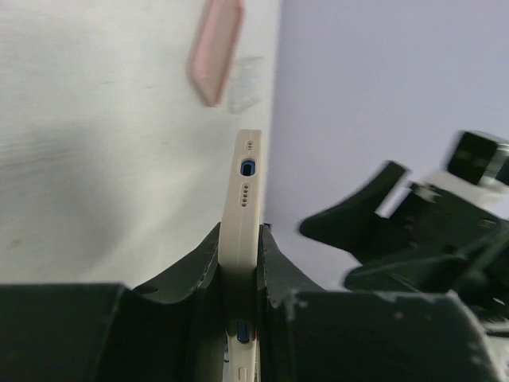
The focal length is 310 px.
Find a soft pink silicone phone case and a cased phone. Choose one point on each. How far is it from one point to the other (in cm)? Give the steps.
Soft pink silicone phone case: at (211, 64), depth ~ 37.0 cm
Cased phone: at (237, 247), depth ~ 9.6 cm
Gap across the image ~ 17.7 cm
Depth gap = 37.0 - 9.6 = 27.4 cm
Total distance = sqrt(gap across the image**2 + depth gap**2) = sqrt(17.7**2 + 27.4**2) = 32.6 cm
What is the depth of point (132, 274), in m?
0.28
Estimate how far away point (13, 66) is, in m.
0.15
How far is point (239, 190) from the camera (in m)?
0.11
